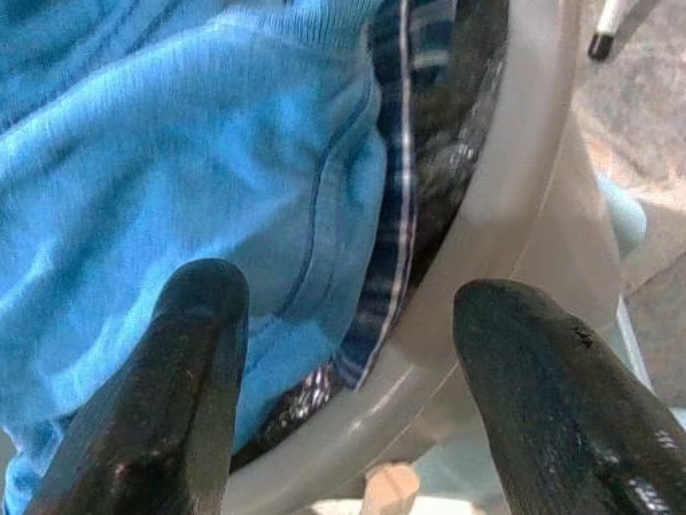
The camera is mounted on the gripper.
Q: At what distance from the camera does pixel (347,362) appear? I need it in m. Just the number.
A: 0.145
Q: At what distance from the camera does pixel (369,439) appear? I need it in m. Just the number.
A: 0.145
Q: pixel (570,458) further than 0.03 m from cam
(Y/N)
A: Y
Q: Relative to pixel (552,441), how far back does pixel (425,4) sit? I need it in m. Just the number.
A: 0.080
Q: Give the depth of pixel (552,474) relative to the camera. I need it in m. Just the number.
A: 0.070
Q: Under 0.03 m from the camera, pixel (162,408)? (Y/N)
A: N
Q: Not the pixel distance, the real one: how far is pixel (570,458) from pixel (552,474)? I need it in m. Just the number.
A: 0.006
Q: Kindly provide the distance between pixel (369,439) and pixel (162,408). I need it in m. Just the number.
A: 0.093
